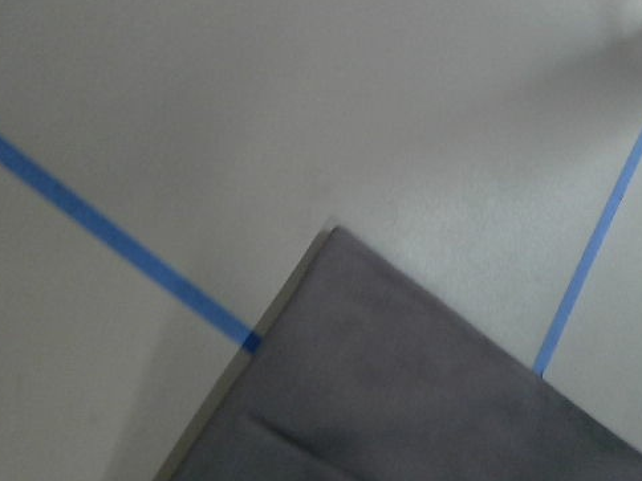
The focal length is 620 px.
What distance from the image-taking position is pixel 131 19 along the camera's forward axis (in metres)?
0.321

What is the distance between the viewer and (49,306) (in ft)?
0.926

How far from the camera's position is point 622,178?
439mm

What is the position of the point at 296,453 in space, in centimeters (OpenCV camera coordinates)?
(-1.2, 10.8, 31.0)

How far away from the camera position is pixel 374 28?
1.237ft

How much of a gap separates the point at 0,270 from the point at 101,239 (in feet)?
0.142

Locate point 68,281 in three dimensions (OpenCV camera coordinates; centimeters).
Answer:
(-11.4, 1.9, 28.7)

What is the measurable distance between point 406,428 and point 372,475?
31 mm

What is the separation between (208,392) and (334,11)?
0.229m

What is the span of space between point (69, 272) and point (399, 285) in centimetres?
17.0

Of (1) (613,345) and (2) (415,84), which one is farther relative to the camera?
(1) (613,345)

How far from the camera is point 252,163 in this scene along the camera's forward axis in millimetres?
331

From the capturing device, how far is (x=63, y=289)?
0.285 metres

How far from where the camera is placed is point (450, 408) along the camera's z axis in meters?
0.348

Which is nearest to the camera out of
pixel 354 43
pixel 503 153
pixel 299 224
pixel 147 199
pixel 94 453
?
pixel 94 453

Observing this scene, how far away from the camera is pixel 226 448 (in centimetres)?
29.8

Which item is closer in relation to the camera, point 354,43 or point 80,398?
point 80,398

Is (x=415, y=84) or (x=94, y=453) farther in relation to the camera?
(x=415, y=84)

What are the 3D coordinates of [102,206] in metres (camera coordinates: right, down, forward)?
(-0.102, -0.016, 0.298)

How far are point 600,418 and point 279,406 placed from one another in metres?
0.222

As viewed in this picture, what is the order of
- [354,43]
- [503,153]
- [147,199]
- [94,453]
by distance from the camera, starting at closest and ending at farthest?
1. [94,453]
2. [147,199]
3. [354,43]
4. [503,153]

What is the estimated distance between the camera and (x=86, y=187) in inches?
11.69

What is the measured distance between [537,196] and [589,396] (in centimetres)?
13.6
